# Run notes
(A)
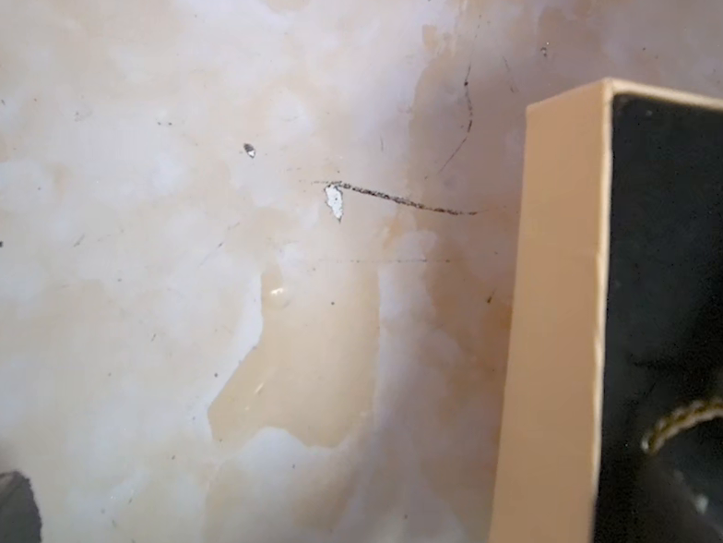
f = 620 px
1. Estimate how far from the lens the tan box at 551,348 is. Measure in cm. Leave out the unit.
10.8
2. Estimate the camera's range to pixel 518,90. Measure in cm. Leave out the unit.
15.6
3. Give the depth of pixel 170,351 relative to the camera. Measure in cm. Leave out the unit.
11.9
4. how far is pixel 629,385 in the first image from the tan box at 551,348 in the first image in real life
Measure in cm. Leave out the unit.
1.2
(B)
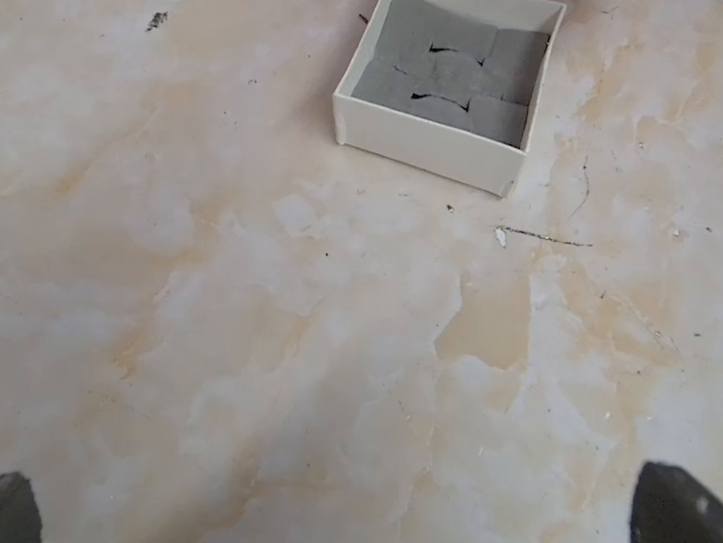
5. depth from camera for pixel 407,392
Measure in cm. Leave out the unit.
21.7
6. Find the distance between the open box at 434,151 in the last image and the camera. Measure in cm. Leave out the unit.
23.6
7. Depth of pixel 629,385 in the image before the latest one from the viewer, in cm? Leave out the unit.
10.5
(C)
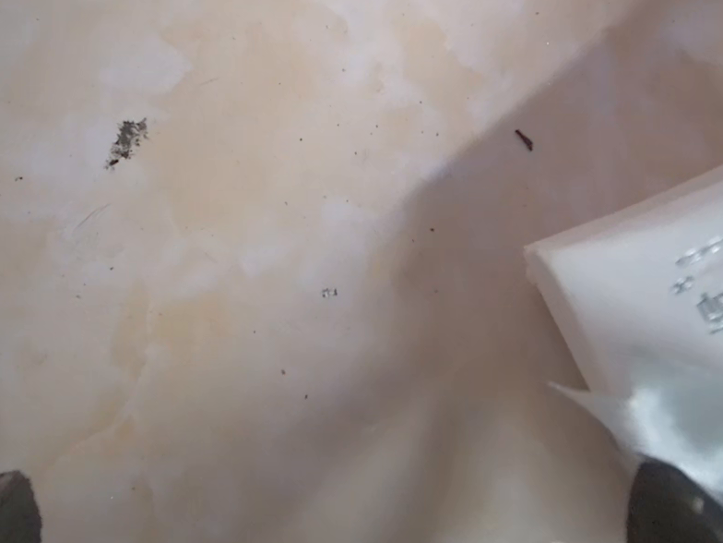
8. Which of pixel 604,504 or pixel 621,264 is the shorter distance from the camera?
pixel 621,264
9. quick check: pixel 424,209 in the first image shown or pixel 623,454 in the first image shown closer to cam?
pixel 623,454 in the first image shown
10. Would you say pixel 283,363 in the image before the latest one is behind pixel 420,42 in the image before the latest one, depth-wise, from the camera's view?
No.
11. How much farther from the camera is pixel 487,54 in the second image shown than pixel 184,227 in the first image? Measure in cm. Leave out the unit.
12.9
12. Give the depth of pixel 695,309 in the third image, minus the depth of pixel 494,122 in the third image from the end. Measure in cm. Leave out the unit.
-4.8
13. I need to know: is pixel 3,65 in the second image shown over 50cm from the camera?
No.
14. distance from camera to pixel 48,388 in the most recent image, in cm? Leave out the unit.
13.5
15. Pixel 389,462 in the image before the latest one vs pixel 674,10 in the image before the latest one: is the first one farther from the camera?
No.
